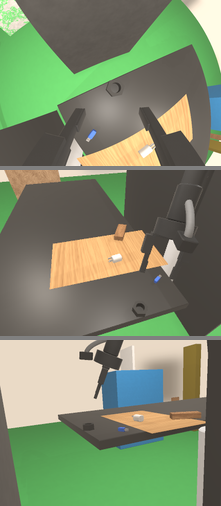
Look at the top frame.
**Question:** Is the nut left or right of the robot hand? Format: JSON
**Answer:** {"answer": "right"}

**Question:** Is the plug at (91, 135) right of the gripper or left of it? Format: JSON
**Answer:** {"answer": "left"}

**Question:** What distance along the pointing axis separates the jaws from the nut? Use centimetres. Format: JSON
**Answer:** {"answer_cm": 12.0}

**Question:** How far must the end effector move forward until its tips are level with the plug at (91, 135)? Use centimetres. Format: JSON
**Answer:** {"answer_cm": 6.0}

